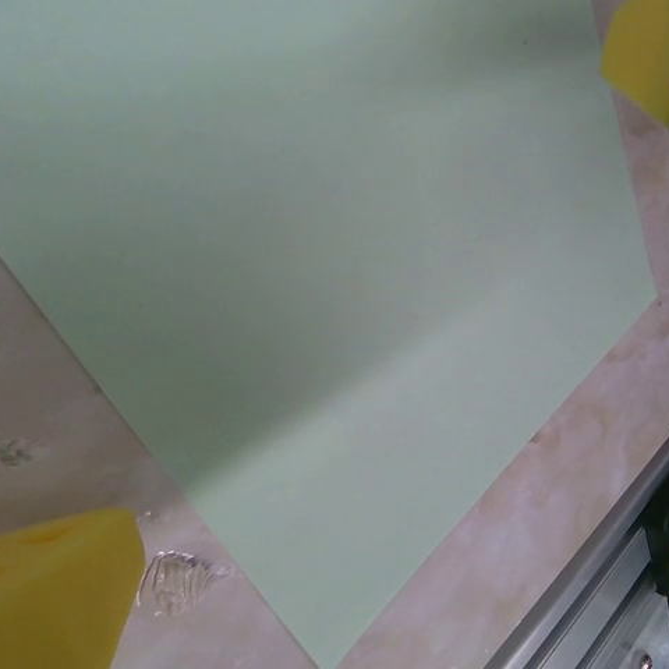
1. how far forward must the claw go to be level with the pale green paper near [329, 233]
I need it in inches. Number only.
2.3
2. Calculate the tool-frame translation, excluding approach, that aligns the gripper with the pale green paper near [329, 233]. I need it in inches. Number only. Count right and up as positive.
-0.8, 1.5
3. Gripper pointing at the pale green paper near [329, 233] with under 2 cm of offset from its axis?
no
